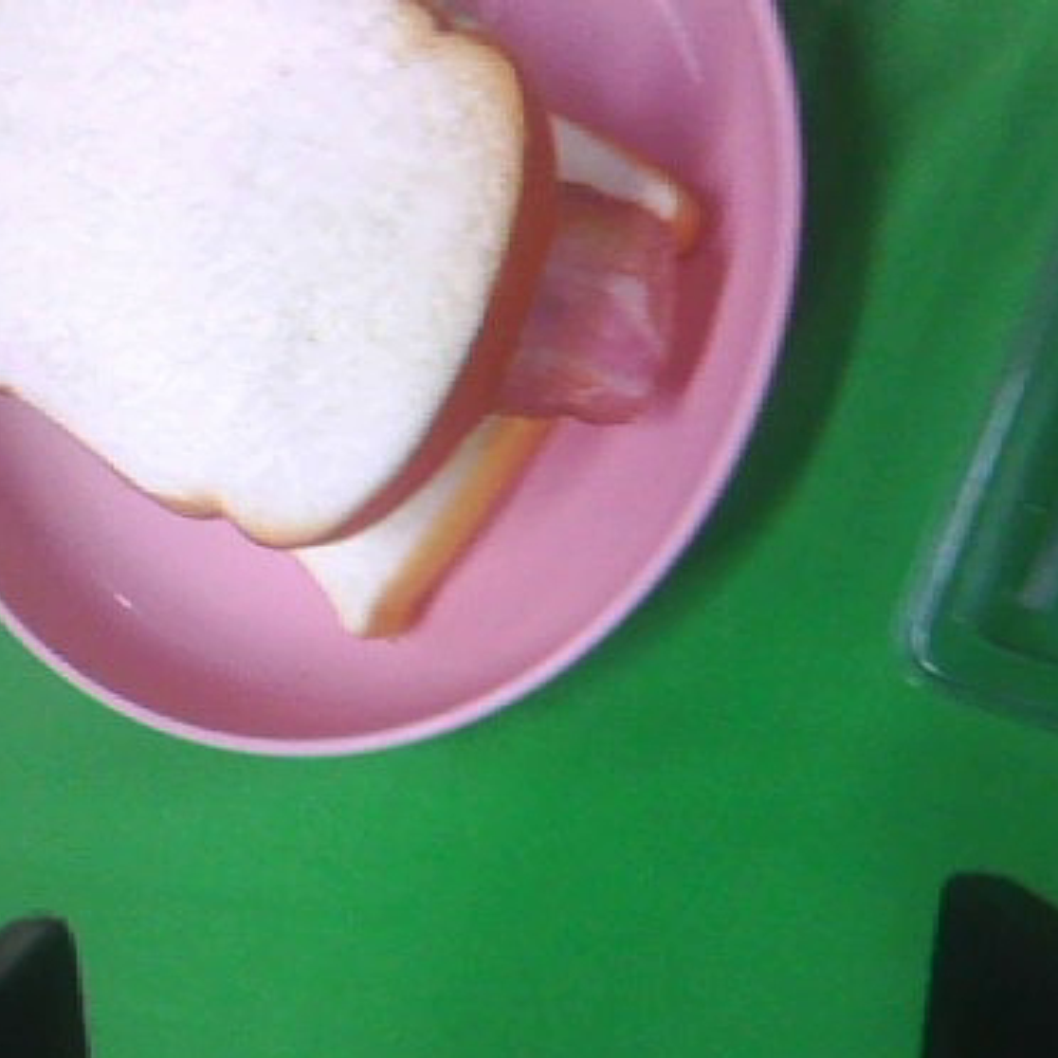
Prompt: Length of the bacon near (587,362)? Write numbers in words.
Response: Four centimetres.

Prompt: Camera distance of the white bread slice near (234,234)? Write numbers in words.
Response: Twenty-six centimetres.

Prompt: How far is the white bread slice near (234,234) located from the bacon near (587,362)? Write numbers in words.
Response: Seven centimetres.

